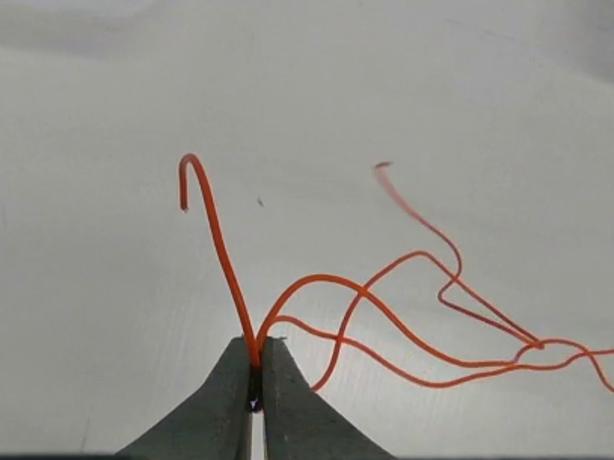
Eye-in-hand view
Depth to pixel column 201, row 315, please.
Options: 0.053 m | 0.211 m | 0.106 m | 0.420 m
0.420 m
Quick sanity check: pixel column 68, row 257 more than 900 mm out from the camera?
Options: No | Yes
No
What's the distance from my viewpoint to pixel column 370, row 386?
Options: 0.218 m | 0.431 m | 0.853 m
0.431 m
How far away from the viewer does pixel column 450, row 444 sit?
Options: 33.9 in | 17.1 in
17.1 in
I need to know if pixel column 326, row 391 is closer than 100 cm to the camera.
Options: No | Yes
Yes
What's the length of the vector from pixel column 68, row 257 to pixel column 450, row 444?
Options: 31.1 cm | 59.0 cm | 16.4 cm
31.1 cm
